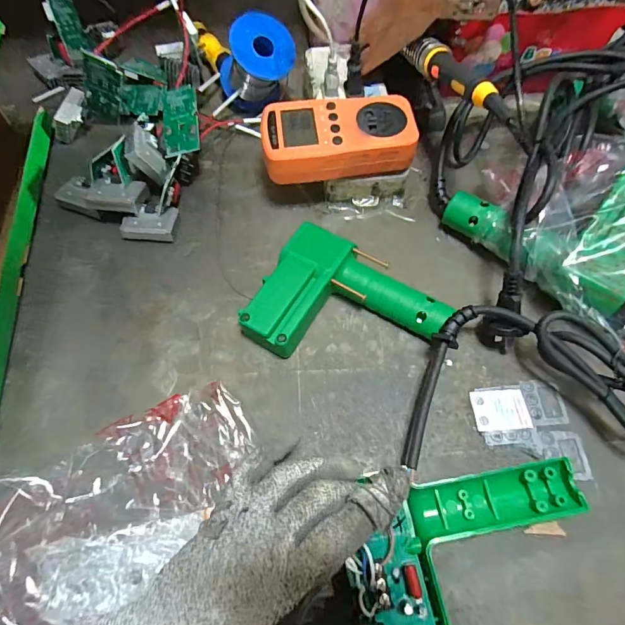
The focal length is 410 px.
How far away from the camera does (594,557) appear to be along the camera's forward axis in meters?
0.269

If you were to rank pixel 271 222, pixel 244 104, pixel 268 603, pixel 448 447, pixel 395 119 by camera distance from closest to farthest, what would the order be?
pixel 268 603, pixel 448 447, pixel 395 119, pixel 271 222, pixel 244 104

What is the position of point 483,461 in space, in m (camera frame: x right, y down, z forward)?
(0.121, 0.106, 0.293)

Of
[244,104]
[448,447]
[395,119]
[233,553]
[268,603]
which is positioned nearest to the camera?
[268,603]

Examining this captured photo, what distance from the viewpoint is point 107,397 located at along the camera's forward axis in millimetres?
312

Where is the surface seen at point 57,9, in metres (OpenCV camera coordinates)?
(-0.253, -0.302, 0.408)

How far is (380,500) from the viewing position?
7.72 inches

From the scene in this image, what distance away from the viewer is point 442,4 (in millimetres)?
373

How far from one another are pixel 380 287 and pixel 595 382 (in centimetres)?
16.2

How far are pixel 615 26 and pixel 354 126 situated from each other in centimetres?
28.1

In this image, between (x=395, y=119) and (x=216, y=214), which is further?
(x=216, y=214)

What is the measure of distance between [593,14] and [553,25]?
3.4cm

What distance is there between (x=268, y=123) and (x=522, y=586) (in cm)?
38.1

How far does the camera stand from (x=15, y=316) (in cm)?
33.6

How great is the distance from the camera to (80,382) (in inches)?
12.45

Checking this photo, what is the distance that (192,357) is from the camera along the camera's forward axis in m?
0.325

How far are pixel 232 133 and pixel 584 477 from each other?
0.427 meters

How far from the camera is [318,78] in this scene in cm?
41.4

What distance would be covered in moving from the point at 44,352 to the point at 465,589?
0.346 meters

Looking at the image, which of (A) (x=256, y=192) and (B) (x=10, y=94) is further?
(B) (x=10, y=94)

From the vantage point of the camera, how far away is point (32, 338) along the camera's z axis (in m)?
0.329

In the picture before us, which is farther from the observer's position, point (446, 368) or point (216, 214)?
point (216, 214)

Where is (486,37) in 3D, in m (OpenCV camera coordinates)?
(0.168, -0.265, 0.395)
